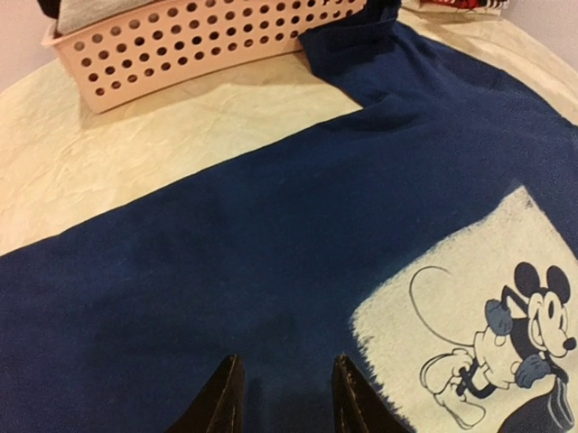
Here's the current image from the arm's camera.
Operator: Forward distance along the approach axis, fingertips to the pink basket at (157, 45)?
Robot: Estimated 17.5 centimeters.
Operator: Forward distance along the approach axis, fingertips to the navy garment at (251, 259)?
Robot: Estimated 7.4 centimeters.
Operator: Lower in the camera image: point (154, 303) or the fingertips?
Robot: The fingertips are lower in the camera image.
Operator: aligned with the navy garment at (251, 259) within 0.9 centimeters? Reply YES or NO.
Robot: NO
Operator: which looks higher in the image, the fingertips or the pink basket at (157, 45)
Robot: In the image, the pink basket at (157, 45) appears higher than the fingertips.
